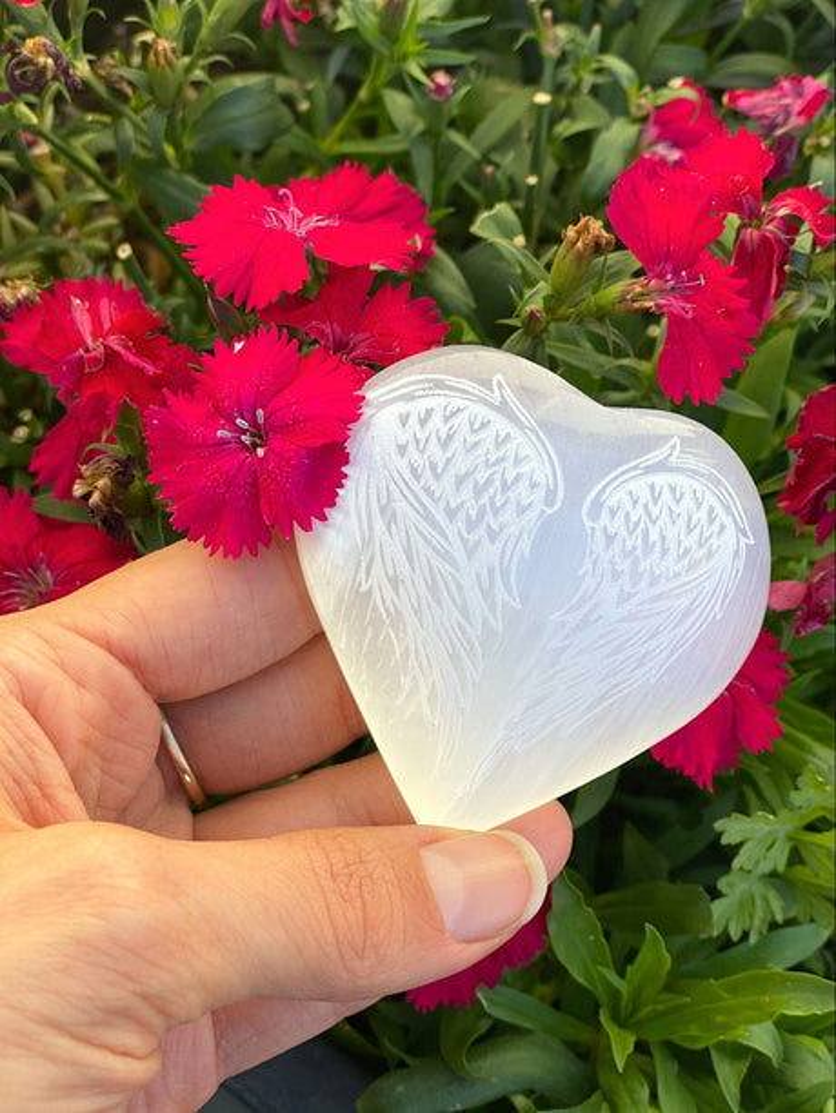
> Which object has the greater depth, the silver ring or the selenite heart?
the silver ring
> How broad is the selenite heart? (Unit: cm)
about 5.7 centimeters
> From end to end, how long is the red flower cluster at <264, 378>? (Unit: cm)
about 5.3 centimeters
